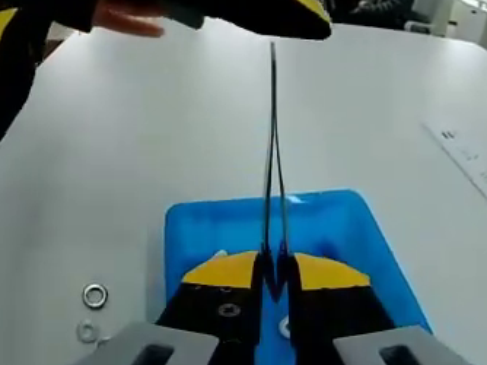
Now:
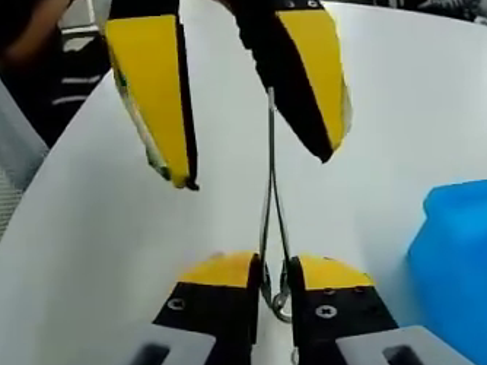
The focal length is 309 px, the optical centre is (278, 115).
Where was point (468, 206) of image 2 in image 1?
[229, 222]
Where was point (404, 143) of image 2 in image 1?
[228, 158]
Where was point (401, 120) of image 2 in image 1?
[236, 135]
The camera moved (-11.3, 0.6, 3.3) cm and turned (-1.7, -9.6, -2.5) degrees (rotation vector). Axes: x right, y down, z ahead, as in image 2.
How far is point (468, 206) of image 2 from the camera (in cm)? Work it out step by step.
In image 1: (229, 222)
Lens distortion: too large to triangulate
Depth by eye ≈ 14.9 cm
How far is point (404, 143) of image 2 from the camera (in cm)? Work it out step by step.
In image 1: (228, 158)
Lens distortion: too large to triangulate
Depth by eye ≈ 25.8 cm
